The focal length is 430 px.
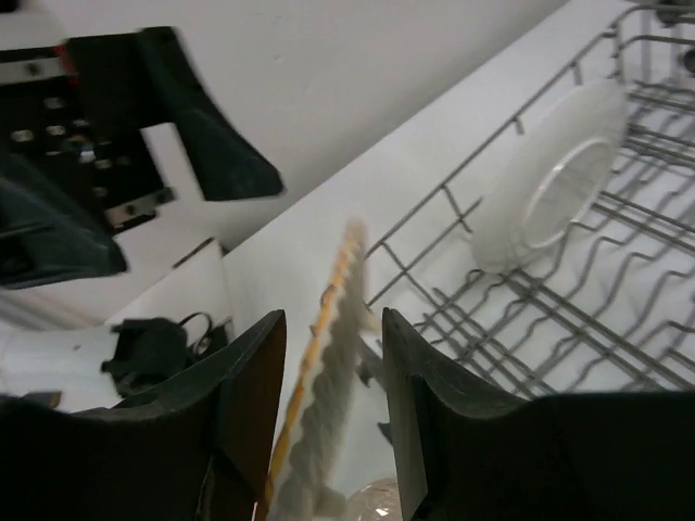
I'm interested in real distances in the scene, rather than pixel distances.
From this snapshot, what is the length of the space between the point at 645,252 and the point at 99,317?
2.733 ft

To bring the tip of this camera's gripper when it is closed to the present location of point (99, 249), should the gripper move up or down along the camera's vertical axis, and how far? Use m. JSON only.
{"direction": "up", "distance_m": 0.025}

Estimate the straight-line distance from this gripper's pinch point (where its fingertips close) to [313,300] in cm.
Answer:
41.4

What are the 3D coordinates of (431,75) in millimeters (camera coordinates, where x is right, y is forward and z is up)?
(128, 666, 294)

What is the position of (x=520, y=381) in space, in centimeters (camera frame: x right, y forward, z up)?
(14.9, 37.1, -10.2)

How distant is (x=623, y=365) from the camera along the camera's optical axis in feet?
1.108

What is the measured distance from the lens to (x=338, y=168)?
0.721 meters

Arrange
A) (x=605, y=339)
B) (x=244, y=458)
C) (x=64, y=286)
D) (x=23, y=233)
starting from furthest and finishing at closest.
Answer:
(x=64, y=286), (x=605, y=339), (x=23, y=233), (x=244, y=458)

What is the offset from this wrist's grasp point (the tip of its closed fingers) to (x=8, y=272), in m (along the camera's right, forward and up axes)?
(-0.148, 0.041, 0.015)

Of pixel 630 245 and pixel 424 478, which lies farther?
pixel 630 245

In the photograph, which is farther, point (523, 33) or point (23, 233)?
point (523, 33)

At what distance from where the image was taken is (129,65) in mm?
242

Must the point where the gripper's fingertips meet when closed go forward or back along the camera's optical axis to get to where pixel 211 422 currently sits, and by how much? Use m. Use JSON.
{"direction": "back", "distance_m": 0.081}

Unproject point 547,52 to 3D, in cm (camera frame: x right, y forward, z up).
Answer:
(27.5, 58.9, 29.3)

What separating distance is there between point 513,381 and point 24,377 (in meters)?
0.471

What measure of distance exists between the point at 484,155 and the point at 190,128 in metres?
0.403

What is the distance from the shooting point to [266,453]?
0.353 ft

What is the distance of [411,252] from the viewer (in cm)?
51.5

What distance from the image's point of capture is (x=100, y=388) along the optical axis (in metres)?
0.439

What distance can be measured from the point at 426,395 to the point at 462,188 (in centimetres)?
48.7

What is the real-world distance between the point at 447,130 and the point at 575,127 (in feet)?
1.026

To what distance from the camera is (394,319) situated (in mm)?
130

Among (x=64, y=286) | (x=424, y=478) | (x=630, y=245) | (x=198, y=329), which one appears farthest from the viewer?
(x=64, y=286)

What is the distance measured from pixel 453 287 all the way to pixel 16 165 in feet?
1.259

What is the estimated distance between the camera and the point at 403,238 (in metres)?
0.535

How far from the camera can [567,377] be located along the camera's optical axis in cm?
35.4

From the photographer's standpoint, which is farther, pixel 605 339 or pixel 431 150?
pixel 431 150
